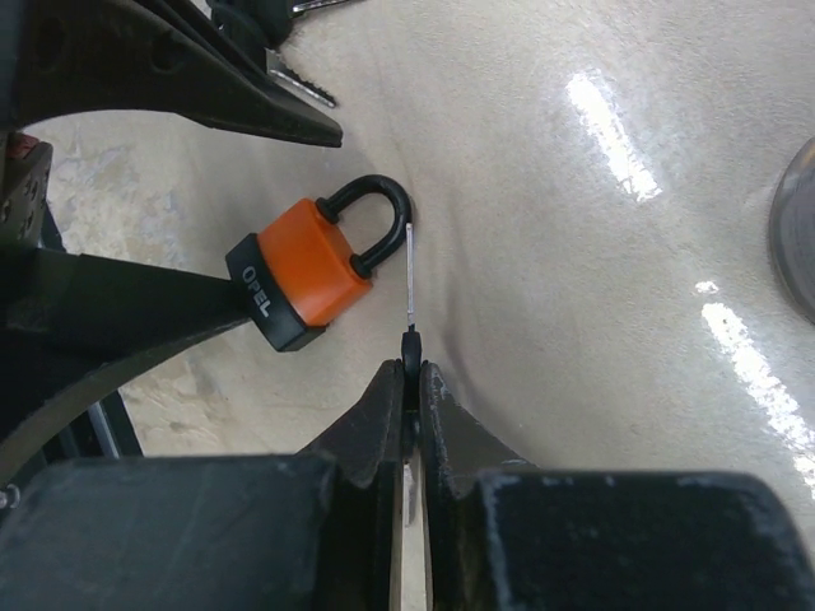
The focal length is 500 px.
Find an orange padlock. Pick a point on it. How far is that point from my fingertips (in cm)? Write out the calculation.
Where the fingertips would meet: pixel (412, 373), depth ~ 14.9 cm
Orange padlock: pixel (298, 273), depth ~ 17.9 cm
Forward = object depth - fingertip depth = 17.9 - 14.9 = 3.0 cm
Right of the fingertips ~ -4.1 cm
Down from the fingertips ~ -3.2 cm
Straight-line distance = sqrt(forward**2 + right**2 + down**2) = sqrt(3.0**2 + (-4.1)**2 + (-3.2)**2) = 6.0 cm
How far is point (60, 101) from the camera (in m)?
0.086
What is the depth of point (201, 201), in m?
0.226
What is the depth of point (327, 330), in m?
0.201
